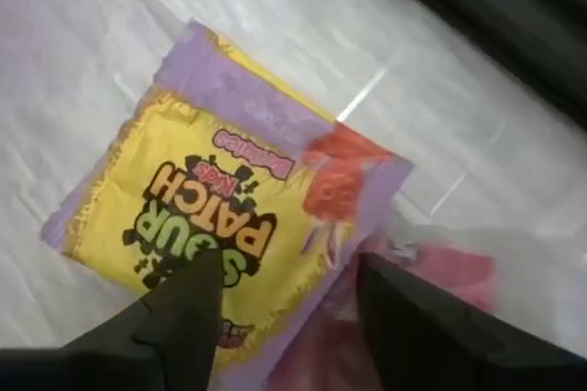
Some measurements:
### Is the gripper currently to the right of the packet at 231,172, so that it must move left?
yep

